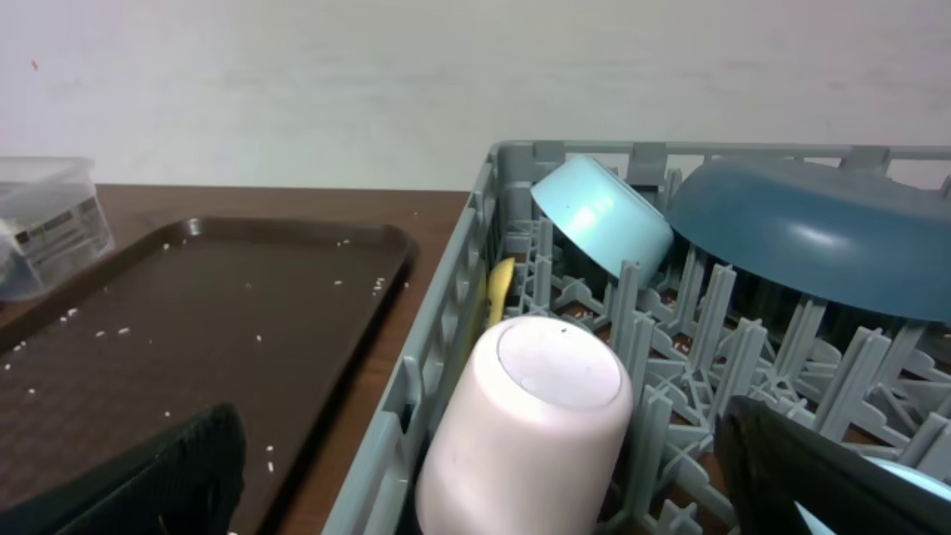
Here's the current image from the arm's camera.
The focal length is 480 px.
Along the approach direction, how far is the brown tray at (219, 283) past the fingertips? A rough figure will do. 0.34 metres from the fingertips.
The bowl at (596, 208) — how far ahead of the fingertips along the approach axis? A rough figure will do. Close to 0.25 metres.
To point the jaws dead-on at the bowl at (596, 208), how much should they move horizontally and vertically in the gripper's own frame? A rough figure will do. Shift 0.09 metres right and 0.03 metres down.
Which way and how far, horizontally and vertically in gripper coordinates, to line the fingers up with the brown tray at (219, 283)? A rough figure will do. Go 0.24 metres left and 0.13 metres down.
